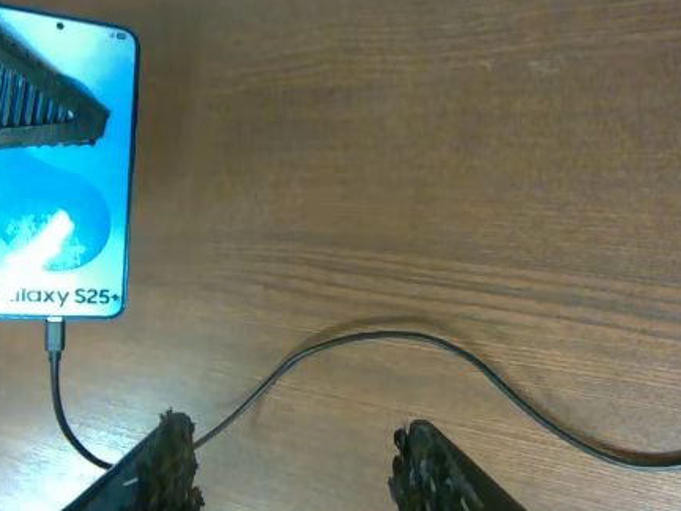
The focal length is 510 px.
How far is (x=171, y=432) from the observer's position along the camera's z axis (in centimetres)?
8.1

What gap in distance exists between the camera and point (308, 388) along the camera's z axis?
1.228ft

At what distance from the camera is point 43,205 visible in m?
0.257

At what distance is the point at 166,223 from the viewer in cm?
44.0

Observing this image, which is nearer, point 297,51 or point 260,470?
point 260,470

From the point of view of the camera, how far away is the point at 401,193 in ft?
1.202

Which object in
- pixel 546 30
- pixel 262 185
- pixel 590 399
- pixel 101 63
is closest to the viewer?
pixel 101 63

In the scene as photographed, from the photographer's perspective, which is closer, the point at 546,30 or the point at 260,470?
the point at 546,30

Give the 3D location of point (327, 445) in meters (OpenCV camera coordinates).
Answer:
(-0.010, 0.135, 0.364)

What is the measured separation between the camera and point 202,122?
1.439 feet

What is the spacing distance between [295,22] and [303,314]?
9.34 inches

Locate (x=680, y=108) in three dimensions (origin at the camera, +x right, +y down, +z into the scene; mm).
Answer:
(198, -86, 312)

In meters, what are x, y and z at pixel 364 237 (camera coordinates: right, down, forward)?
(0.017, -0.013, 0.372)

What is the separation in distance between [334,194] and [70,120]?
196mm

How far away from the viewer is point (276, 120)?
1.350 feet

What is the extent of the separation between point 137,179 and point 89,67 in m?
0.222

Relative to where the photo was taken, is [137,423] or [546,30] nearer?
[546,30]

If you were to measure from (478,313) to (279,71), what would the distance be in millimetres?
246

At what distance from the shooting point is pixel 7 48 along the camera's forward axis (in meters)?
0.213

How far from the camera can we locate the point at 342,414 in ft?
1.190

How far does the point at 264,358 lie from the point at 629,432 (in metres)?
0.241

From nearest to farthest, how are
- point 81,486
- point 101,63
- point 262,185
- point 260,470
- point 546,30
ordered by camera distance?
point 101,63, point 546,30, point 260,470, point 262,185, point 81,486

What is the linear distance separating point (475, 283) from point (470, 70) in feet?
0.482
